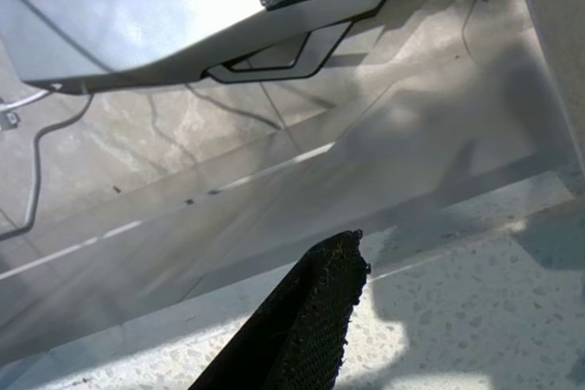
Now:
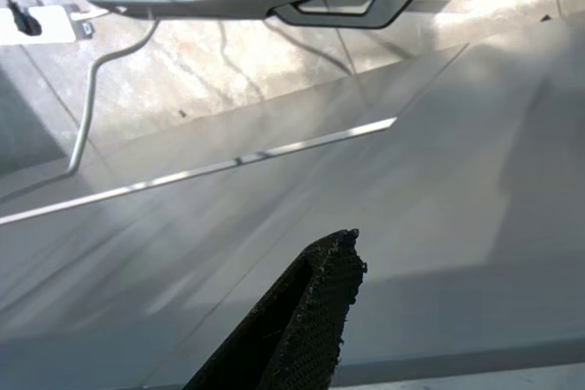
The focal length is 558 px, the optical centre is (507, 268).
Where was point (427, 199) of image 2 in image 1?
[375, 177]
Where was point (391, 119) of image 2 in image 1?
[330, 144]
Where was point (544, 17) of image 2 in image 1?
[454, 58]
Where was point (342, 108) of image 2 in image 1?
[276, 155]
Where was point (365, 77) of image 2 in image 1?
[294, 128]
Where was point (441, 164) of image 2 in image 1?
[382, 157]
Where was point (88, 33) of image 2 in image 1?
[13, 122]
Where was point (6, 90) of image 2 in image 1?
out of view
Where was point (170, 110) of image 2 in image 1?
[103, 187]
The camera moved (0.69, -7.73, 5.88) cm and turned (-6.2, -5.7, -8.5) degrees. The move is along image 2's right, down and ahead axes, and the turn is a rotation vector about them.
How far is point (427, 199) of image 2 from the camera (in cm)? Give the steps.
Match in image 1: (375, 177)
Lens distortion: small
With the camera's turn undone = (375, 177) rotated by (6.2, 5.7, 8.5) degrees = (449, 101)
Disparity in y = 101 - 199 = -98 px
Pixels from centre = 101 - 268 = -167 px
Depth = (focal length * move down - pixels from centre * move ahead) / disparity = (558 * (-7.73) - (-167) * 5.88) / (-98) = (-4313.34 - (-981.96)) / (-98) = -3331.38 / (-98) = 34.0 cm
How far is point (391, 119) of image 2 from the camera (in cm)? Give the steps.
Match in image 1: (330, 144)
Lens distortion: small
With the camera's turn undone = (330, 144) rotated by (6.2, 5.7, 8.5) degrees = (409, 62)
Disparity in y = 62 - 119 = -57 px
Pixels from centre = 62 - 268 = -206 px
Depth = (focal length * move down - pixels from centre * move ahead) / disparity = (558 * (-7.73) - (-206) * 5.88) / (-57) = (-4313.34 - (-1211.28)) / (-57) = -3102.06 / (-57) = 54.4 cm
